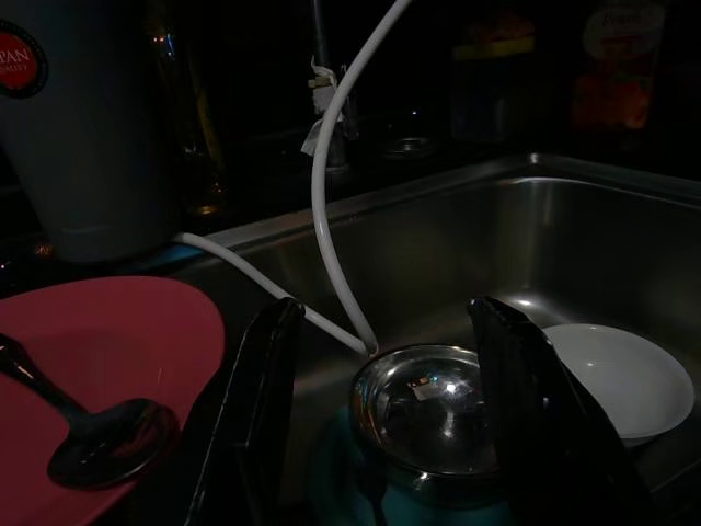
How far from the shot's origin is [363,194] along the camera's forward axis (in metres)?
0.48

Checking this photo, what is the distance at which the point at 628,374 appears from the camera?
0.44 meters

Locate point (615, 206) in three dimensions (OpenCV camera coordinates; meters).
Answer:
(0.277, -0.054, 0.471)

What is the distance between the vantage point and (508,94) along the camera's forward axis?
0.54 m

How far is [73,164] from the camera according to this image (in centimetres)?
32.6

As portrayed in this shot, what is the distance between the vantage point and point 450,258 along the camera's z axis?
1.702ft

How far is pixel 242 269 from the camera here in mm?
419

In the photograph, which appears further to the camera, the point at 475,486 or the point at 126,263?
the point at 126,263

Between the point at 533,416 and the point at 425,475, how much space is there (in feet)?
0.96

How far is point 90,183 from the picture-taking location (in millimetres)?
335

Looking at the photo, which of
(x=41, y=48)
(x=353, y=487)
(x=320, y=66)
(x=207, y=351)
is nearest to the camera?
(x=207, y=351)

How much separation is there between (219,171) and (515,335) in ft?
1.30

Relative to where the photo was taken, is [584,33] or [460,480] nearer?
[460,480]

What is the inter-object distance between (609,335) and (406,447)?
0.839 ft

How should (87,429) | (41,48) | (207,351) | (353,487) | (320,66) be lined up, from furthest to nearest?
(320,66)
(353,487)
(41,48)
(207,351)
(87,429)

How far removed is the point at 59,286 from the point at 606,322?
524 millimetres

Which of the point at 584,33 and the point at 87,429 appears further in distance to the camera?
the point at 584,33

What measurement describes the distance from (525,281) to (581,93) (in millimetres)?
237

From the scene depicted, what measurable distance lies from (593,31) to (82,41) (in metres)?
0.51

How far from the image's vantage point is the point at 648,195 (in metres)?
0.44

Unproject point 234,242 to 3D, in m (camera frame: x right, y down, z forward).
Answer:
(-0.113, -0.014, 0.431)

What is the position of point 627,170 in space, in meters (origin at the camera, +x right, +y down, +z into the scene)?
(0.294, -0.093, 0.477)

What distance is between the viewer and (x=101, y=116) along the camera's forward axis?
1.065 feet
